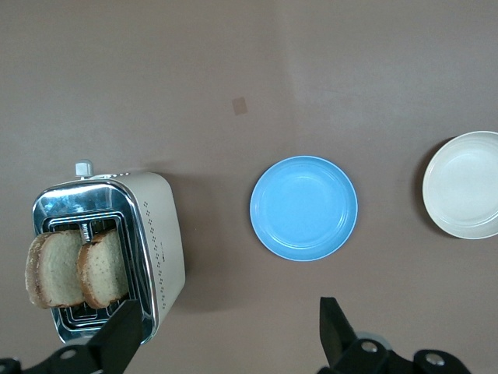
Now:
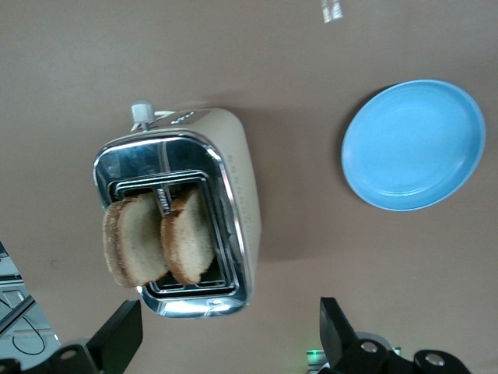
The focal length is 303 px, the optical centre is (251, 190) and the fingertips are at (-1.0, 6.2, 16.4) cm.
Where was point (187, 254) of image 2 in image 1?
[99, 279]
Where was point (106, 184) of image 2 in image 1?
[42, 219]
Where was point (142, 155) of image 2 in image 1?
[72, 196]
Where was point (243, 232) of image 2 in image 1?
[151, 264]
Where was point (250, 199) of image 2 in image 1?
[169, 244]
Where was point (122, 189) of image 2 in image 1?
[54, 224]
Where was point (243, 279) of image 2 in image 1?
[149, 309]
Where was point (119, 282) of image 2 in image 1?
[32, 300]
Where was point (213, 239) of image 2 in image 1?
[126, 272]
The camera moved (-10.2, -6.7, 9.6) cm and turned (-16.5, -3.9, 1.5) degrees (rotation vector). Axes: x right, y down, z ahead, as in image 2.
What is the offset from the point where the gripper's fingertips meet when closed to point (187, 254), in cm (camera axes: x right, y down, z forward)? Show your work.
Same point in image 1: (99, 279)
Lens distortion: small
With the camera's turn undone = (99, 279) rotated by (16.5, 3.9, -1.5) degrees = (131, 191)
Shift in y = 191 - 254 = -63 px
Pixels from centre = 191 - 190 = 1 px
Depth = (focal length * move down - pixels from centre * move ahead) / shift = (303 * (-6.7) - 1 * 9.6) / (-63) = (-2030.1 - 9.6) / (-63) = -2039.7 / (-63) = 32.4 cm
Right of the camera = (x - centre x) * depth / focal length = (187 - 251) * 32.4 / 303 = -6.8 cm
Down from the camera = (y - centre y) * depth / focal length = (254 - 190) * 32.4 / 303 = 6.8 cm
Offset = (right, down, depth) - fingertips = (-6.8, 6.8, 32.4) - (-1.0, 6.2, 16.4) = (-5.8, 0.6, 16.0) cm
Between the fingers? no
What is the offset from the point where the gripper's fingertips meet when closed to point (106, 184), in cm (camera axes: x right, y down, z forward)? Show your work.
Same point in image 1: (42, 219)
Lens distortion: small
With the camera's turn undone = (42, 219) rotated by (16.5, 3.9, -1.5) degrees = (69, 137)
Shift in y = 137 - 184 = -47 px
Pixels from centre = 137 - 190 = -53 px
Depth = (focal length * move down - pixels from centre * move ahead) / shift = (303 * (-6.7) - (-53) * 9.6) / (-47) = (-2030.1 - (-508.8)) / (-47) = -1521.3 / (-47) = 32.4 cm
Right of the camera = (x - centre x) * depth / focal length = (106 - 251) * 32.4 / 303 = -15.5 cm
Down from the camera = (y - centre y) * depth / focal length = (184 - 190) * 32.4 / 303 = -0.6 cm
Offset = (right, down, depth) - fingertips = (-15.5, -0.6, 32.4) - (-1.0, 6.2, 16.4) = (-14.5, -6.8, 16.0) cm
Between the fingers? no
